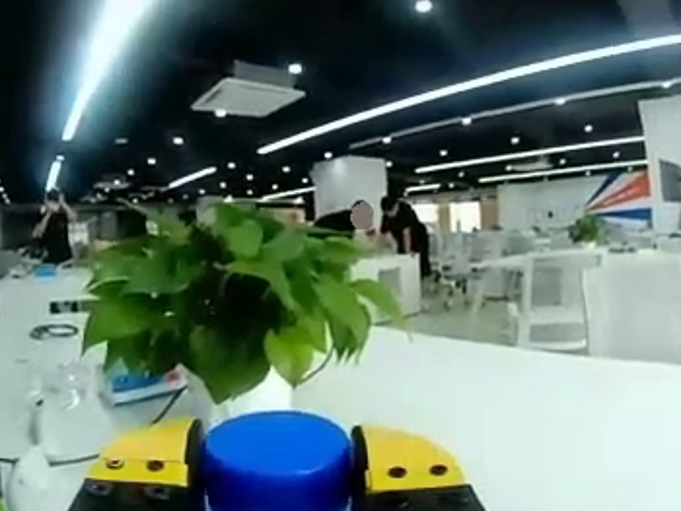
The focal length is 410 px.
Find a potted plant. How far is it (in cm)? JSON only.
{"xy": [238, 294], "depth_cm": 41.5}
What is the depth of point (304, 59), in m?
3.521
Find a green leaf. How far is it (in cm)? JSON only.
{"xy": [362, 292], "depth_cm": 46.9}
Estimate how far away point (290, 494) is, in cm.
7.7
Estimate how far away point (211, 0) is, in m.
2.682
